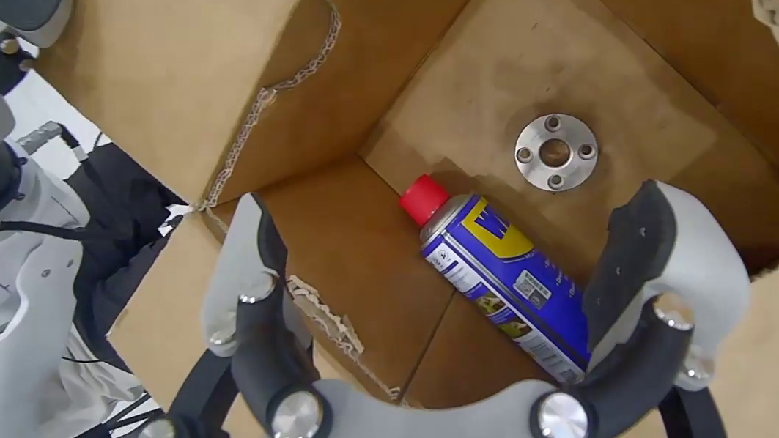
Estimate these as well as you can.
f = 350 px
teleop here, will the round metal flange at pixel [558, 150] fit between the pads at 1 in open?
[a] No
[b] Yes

[a]

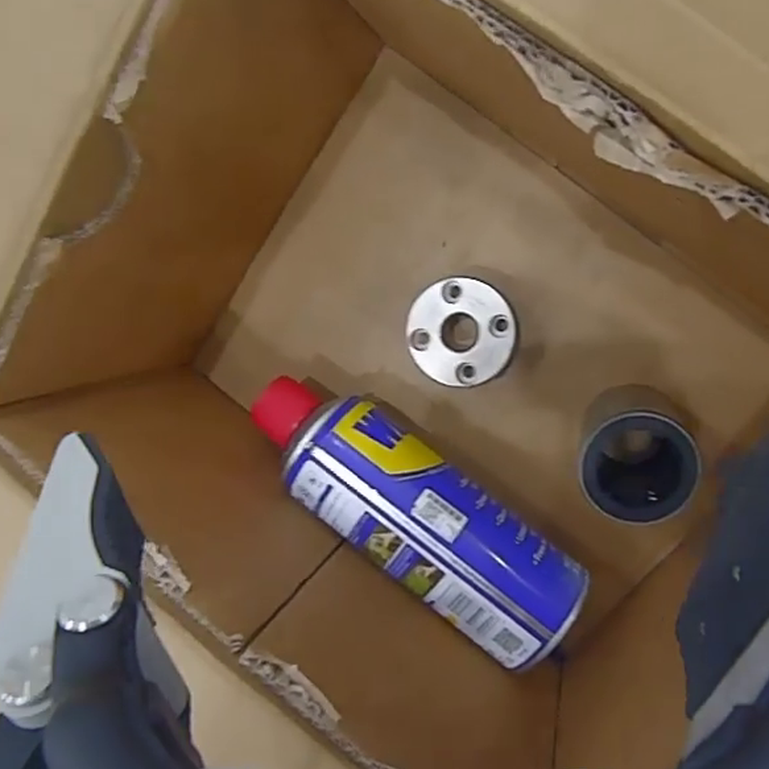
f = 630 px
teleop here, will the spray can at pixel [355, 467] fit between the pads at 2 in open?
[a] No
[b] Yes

[a]

